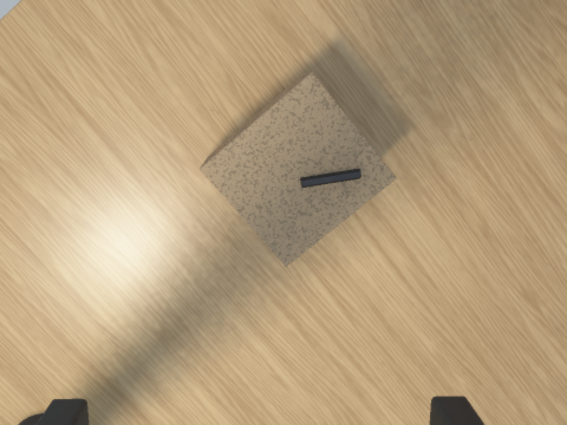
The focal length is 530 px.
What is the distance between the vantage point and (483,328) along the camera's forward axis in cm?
56.0

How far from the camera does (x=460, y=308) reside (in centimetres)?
55.4

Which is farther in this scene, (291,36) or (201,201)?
(201,201)

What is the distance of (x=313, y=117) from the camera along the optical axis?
41.8 centimetres

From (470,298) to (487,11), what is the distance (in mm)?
277

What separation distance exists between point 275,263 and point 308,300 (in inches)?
2.05

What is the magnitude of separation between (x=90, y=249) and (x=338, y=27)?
1.045 feet

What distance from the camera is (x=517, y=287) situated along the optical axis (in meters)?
0.551

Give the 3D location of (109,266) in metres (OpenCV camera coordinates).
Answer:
(-0.175, 0.054, 0.525)

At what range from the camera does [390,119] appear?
1.658 ft

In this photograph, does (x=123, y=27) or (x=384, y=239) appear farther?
(x=384, y=239)

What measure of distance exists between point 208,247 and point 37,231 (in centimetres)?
16.9

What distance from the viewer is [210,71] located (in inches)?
19.16

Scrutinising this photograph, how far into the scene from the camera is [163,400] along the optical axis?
0.562 m

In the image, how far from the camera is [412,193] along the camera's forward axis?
52.3 centimetres

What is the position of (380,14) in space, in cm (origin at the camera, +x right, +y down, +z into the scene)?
(8.8, -17.8, 48.3)

